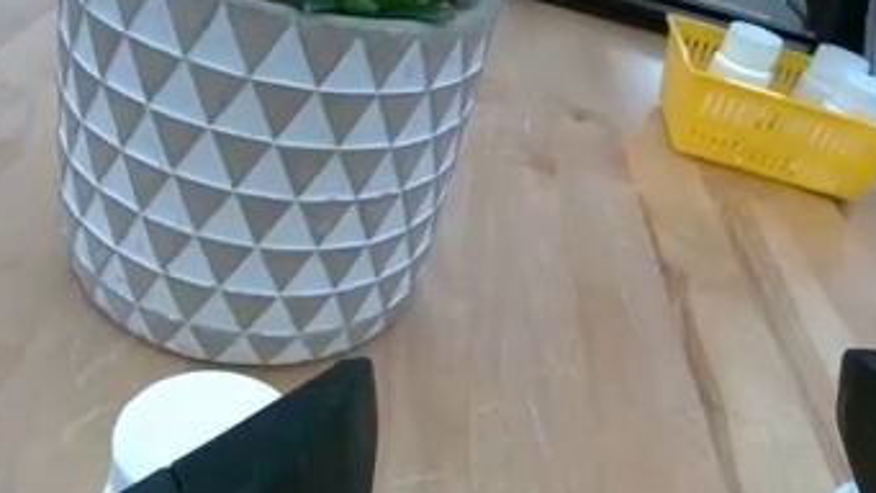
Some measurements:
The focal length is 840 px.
With respect to the gripper tips, the lateral displacement of the basket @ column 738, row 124 is 12 centimeters to the right.
With respect to the gripper tips, the lateral displacement of the bottle @ column 751, row 50 is 13 centimeters to the right.
Depth-wise, along the approach, the basket lies in front of the fingers by 40 centimeters.
